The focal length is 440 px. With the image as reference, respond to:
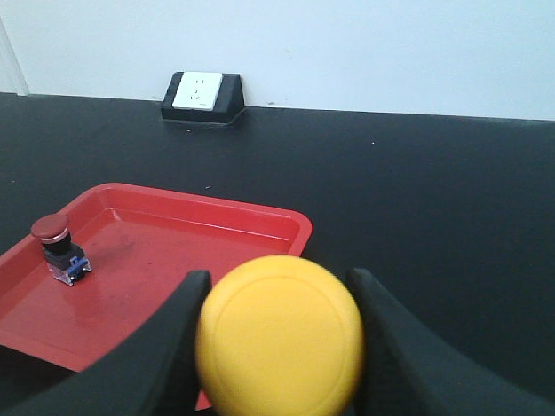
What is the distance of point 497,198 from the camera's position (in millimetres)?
584

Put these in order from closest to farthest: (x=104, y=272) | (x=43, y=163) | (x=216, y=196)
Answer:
(x=104, y=272), (x=216, y=196), (x=43, y=163)

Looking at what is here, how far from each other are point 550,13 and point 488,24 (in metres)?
0.086

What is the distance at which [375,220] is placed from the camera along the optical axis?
564mm

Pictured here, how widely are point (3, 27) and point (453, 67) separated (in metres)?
0.975

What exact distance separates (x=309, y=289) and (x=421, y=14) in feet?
2.425

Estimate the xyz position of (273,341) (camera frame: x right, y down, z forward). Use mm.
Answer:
(-1, 26, 87)

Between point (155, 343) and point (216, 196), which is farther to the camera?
point (216, 196)

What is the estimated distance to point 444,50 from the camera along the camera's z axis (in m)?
0.735

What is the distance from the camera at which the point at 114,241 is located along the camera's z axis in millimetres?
567

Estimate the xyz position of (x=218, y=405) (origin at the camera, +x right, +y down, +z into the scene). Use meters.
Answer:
(-0.012, 0.041, 0.092)

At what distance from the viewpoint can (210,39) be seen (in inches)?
33.52

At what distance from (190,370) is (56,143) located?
86.3 cm

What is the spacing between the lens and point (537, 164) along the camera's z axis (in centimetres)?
64.3

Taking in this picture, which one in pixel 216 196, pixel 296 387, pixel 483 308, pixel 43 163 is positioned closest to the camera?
pixel 296 387

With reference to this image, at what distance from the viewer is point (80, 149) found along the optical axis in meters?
0.804

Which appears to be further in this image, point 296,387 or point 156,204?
point 156,204

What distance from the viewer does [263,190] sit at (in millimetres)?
642

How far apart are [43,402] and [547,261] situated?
531 millimetres

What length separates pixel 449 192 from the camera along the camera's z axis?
603 mm

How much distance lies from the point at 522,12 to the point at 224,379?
0.786 m

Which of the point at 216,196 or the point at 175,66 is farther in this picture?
the point at 175,66

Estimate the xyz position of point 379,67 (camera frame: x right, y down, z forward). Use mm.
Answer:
(185, -254, 785)
